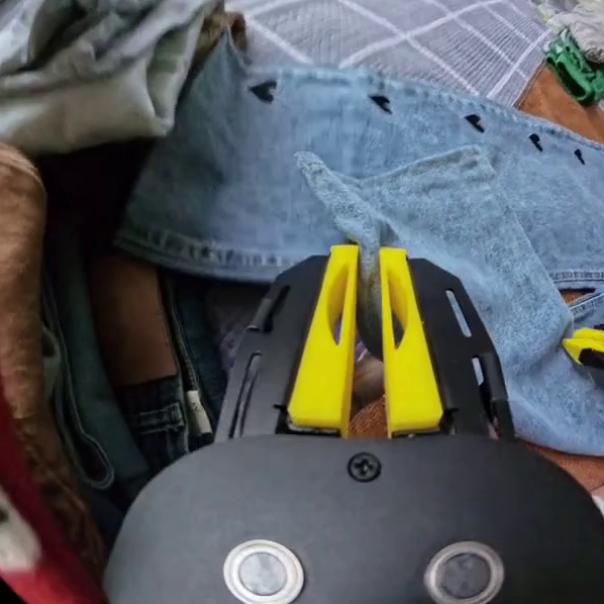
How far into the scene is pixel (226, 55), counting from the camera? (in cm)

Around 39.4 cm.

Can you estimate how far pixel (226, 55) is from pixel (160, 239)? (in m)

Straight line: 0.365 m.

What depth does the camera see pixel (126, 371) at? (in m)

0.344 m, roughly.

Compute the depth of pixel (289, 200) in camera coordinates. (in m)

It's 0.438 m away.

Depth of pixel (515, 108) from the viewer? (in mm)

Maybe 535 mm.

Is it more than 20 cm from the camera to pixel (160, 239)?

Yes.

